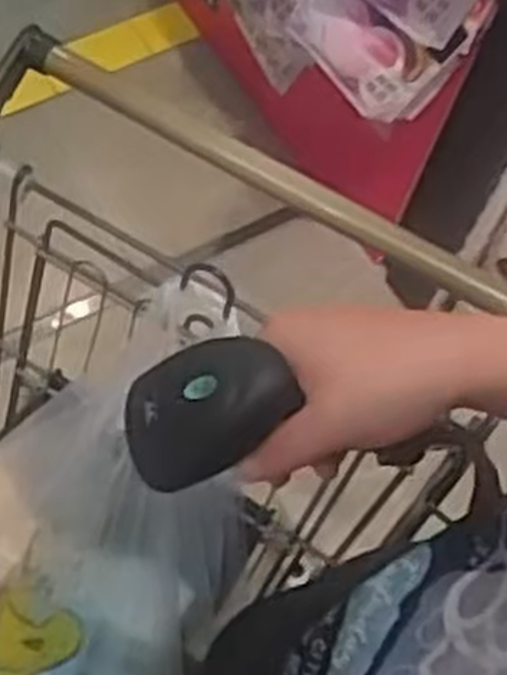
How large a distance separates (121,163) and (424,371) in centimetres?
158.8

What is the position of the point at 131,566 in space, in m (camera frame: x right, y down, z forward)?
(-0.114, 0.207, 1.023)

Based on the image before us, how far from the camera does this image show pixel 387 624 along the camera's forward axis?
48.8 centimetres

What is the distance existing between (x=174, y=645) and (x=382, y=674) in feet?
2.026

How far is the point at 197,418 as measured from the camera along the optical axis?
547 millimetres

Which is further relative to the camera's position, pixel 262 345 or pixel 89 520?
pixel 89 520

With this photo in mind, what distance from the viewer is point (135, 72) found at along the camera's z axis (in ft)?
6.800

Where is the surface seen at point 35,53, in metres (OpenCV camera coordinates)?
(-0.184, -0.240, 0.879)

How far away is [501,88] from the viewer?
156.6cm

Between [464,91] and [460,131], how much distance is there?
0.078m

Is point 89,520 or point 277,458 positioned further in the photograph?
point 89,520

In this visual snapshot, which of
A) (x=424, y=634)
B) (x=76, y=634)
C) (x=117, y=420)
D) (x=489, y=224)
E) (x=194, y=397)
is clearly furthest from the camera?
(x=489, y=224)

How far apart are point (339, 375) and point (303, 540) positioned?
446mm

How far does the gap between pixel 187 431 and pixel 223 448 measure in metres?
0.021

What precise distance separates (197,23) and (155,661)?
1473mm

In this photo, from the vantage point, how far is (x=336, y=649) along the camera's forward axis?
1.639 ft

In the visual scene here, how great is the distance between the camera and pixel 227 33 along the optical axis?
208.9 cm

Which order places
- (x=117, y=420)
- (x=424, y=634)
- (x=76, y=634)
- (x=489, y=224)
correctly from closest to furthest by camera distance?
(x=424, y=634) < (x=117, y=420) < (x=76, y=634) < (x=489, y=224)

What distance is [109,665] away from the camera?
1.025m

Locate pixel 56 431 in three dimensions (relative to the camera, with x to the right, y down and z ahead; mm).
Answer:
(-165, 78, 910)

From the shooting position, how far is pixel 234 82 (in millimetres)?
2147

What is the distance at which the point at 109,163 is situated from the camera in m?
2.061
